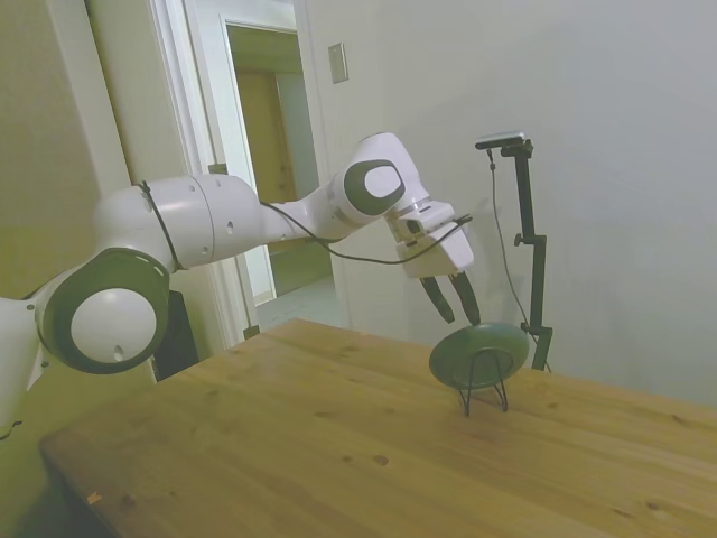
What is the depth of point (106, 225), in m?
0.457
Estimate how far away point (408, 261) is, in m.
0.813
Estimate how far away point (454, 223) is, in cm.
67.6
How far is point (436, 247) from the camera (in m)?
0.695
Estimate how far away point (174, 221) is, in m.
0.479
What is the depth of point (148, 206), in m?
0.469
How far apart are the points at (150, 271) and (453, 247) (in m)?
0.416
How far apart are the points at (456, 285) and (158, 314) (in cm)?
44.8
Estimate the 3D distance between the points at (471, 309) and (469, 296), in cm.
2.2
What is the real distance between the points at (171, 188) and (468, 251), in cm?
42.0
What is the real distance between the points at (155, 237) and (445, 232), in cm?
40.1
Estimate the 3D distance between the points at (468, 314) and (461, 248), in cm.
11.9
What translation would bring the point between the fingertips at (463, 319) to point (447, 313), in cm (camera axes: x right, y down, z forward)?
-2.0, -0.8, 3.7
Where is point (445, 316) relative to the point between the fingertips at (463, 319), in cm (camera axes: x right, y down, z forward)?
-2.4, -0.2, 3.5
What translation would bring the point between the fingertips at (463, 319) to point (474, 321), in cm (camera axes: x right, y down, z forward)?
0.7, -0.4, -4.7
